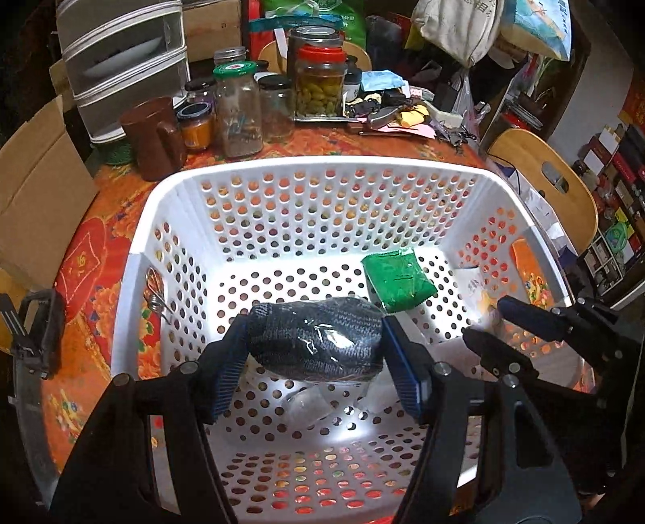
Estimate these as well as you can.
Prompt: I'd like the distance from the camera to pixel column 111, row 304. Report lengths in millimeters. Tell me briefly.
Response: The camera is separated from pixel column 111, row 304 by 212 mm.

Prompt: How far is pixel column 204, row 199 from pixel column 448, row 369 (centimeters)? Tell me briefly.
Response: Taking depth into account, pixel column 204, row 199 and pixel column 448, row 369 are 18.3 cm apart.

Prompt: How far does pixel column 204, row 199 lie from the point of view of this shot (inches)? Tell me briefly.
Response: Pixel column 204, row 199 has a depth from the camera of 6.7 in.

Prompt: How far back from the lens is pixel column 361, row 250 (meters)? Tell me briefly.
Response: Seen from the camera, pixel column 361, row 250 lies at a depth of 0.256 m.

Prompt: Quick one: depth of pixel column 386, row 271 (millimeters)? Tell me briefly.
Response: Along the camera's viewing axis, pixel column 386, row 271 is 240 mm out.

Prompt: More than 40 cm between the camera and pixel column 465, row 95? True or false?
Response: True.

